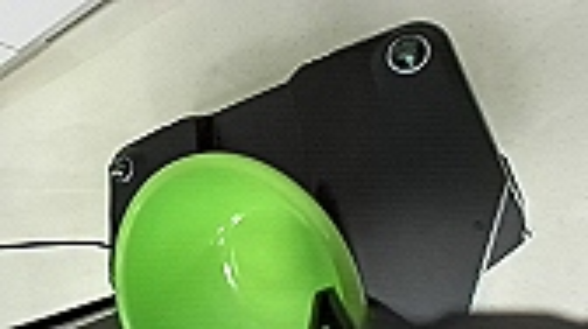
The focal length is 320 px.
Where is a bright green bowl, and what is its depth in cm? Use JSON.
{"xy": [236, 250], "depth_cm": 17.4}
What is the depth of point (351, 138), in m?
0.435
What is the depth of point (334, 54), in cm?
46.8
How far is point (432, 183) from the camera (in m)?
0.386
